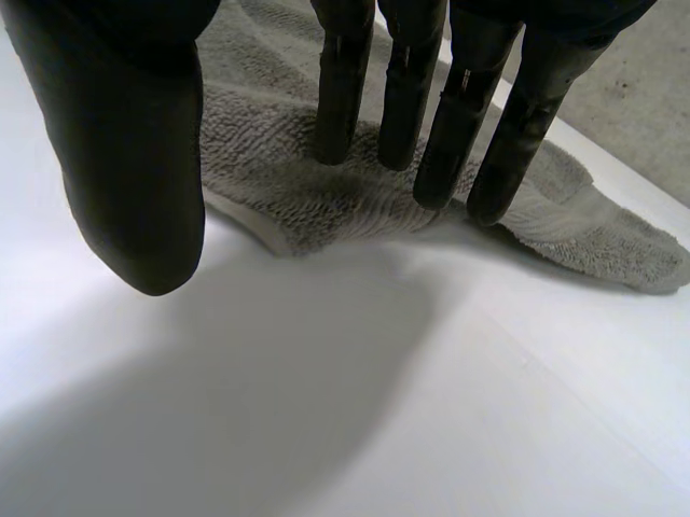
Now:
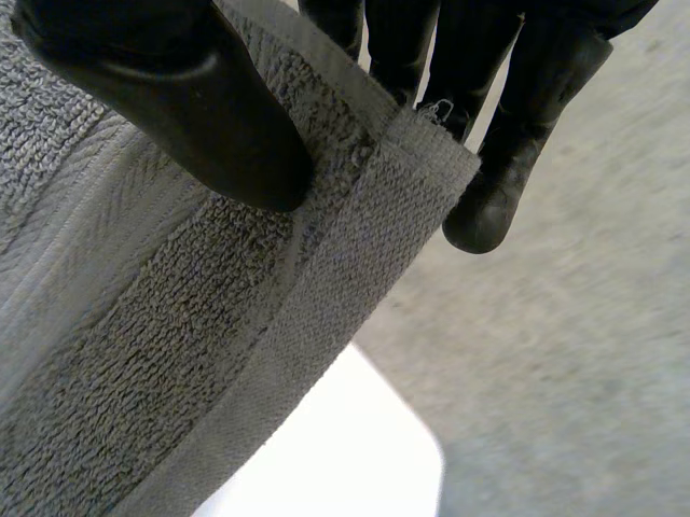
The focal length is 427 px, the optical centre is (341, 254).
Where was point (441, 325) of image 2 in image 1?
out of view
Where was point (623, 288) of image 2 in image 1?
out of view
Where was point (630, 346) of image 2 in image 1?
out of view
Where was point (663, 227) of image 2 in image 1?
out of view
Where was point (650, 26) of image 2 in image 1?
out of view
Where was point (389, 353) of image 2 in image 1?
out of view
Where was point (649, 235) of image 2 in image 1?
out of view
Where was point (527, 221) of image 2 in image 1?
out of view
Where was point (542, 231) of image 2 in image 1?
out of view
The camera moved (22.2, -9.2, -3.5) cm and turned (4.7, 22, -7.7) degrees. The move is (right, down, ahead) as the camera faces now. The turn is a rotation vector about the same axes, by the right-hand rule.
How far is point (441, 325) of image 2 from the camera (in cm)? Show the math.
In image 1: out of view, so can't triangulate
Depth ≈ 67.8 cm
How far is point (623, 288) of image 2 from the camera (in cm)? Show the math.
In image 1: out of view, so can't triangulate
Depth ≈ 58.5 cm
